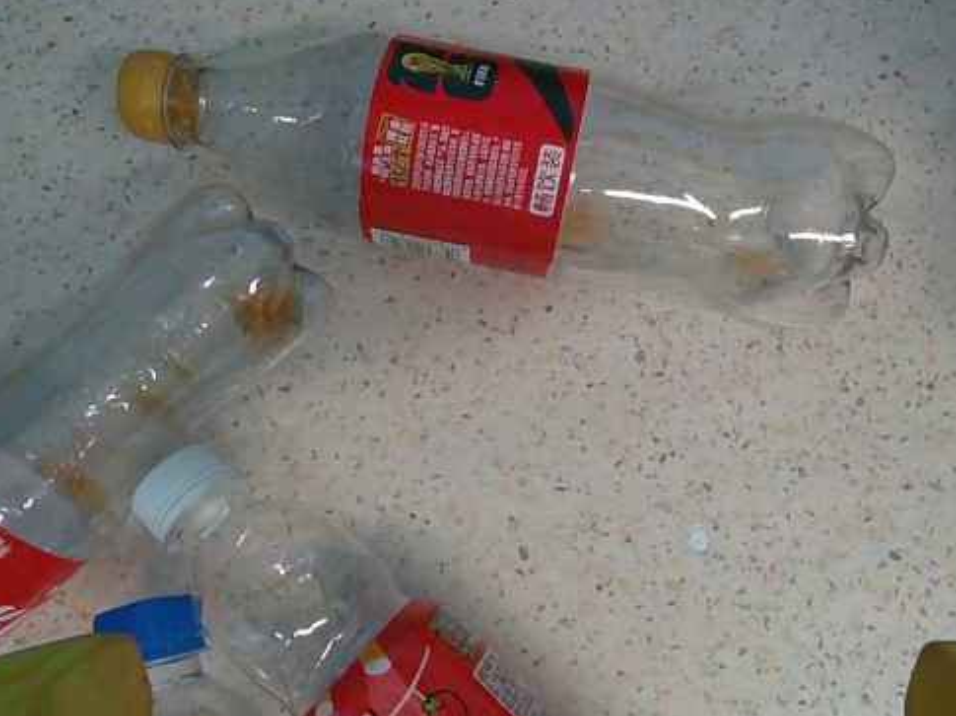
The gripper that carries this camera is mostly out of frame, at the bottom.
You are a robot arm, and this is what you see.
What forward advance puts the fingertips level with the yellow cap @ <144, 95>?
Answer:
around 20.1 centimeters
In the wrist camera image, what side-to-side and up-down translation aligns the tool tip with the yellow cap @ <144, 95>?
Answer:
12.7 centimeters to the left; 4.8 centimeters up
